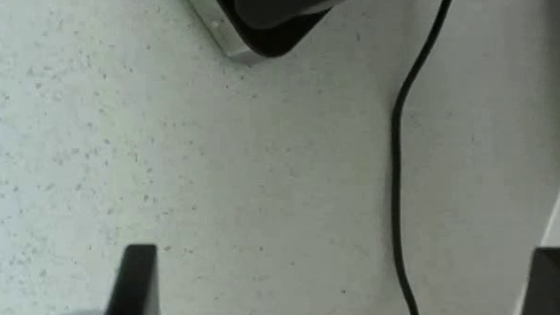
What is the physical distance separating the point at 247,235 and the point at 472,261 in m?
0.270

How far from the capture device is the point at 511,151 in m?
0.714

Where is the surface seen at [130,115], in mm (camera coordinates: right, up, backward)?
(-97, 27, -436)

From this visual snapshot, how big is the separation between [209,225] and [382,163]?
18.3 centimetres

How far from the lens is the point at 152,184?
0.443 meters

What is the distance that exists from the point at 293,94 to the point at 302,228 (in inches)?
4.05

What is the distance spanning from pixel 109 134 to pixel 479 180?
1.279ft

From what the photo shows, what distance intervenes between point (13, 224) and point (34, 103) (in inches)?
2.84

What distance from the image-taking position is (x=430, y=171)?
62.9cm

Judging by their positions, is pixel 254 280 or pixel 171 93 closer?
pixel 171 93

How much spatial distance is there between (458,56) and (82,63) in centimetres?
38.0

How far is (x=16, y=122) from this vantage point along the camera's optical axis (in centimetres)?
38.7

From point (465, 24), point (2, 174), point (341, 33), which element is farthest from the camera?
point (465, 24)

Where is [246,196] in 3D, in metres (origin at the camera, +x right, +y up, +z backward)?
(-0.024, -0.028, -0.493)

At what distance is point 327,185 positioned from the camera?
54.5cm

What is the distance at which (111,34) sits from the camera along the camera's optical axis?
1.415 feet

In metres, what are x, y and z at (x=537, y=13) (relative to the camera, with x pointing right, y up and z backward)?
(0.265, 0.149, -0.756)

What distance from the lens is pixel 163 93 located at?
454mm

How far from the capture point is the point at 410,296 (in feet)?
1.943

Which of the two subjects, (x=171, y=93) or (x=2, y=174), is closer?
(x=2, y=174)

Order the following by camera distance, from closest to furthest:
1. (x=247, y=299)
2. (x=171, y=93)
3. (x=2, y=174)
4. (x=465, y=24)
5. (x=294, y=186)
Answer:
(x=2, y=174) → (x=171, y=93) → (x=247, y=299) → (x=294, y=186) → (x=465, y=24)

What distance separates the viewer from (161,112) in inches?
17.75

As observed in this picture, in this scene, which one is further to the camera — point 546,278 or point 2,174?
point 2,174
